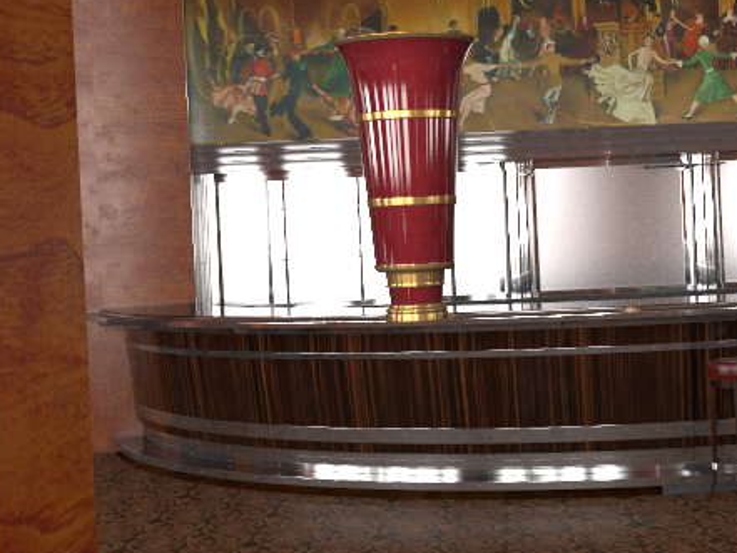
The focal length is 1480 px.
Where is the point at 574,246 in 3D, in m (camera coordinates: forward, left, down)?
(11.26, -1.57, -0.23)

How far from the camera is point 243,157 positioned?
11.2 m

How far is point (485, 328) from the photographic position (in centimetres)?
830

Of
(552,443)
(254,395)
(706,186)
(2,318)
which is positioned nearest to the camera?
(2,318)

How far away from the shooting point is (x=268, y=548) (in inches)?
290

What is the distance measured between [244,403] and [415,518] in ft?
5.99

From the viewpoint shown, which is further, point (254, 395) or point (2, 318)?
point (254, 395)

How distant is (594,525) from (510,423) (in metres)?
1.11

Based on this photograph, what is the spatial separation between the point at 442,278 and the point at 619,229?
24.4 feet

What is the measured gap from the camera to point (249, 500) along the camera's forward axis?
874 cm

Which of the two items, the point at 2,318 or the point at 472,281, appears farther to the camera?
the point at 472,281

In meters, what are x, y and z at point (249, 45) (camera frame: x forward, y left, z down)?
(11.23, 0.88, -1.73)

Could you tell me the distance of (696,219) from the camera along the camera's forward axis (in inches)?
433

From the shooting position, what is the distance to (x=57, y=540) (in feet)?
6.09

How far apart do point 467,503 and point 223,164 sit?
4.06 m

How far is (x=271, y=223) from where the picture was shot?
37.6 ft

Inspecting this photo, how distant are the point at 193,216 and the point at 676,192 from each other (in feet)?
12.0

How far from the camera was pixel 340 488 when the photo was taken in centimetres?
923

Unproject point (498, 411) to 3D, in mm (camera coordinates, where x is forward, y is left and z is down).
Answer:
(8347, -735, 762)

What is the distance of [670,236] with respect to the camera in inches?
441

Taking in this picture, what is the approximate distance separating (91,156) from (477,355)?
13.2 ft

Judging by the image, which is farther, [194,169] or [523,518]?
[194,169]

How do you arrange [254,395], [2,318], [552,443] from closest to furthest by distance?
[2,318] < [552,443] < [254,395]
